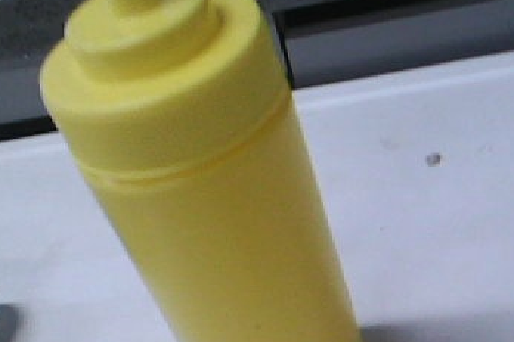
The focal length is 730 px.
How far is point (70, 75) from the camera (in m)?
0.185
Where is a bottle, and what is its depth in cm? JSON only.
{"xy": [167, 93], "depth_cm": 17.5}
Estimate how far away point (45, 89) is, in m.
0.186
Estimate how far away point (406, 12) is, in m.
0.452
